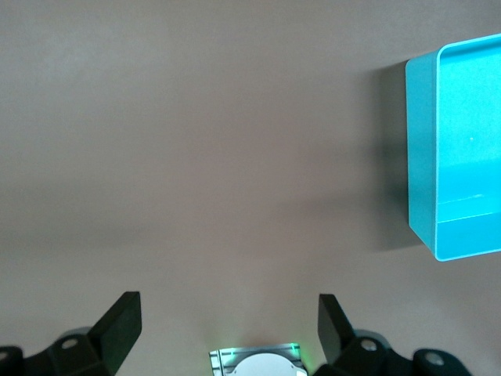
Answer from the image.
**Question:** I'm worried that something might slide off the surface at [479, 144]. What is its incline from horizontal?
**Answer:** 0 degrees

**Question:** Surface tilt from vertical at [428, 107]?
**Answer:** 5 degrees

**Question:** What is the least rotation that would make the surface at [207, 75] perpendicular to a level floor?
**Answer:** 90 degrees

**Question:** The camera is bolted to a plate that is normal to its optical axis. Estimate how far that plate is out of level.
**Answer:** 19 degrees

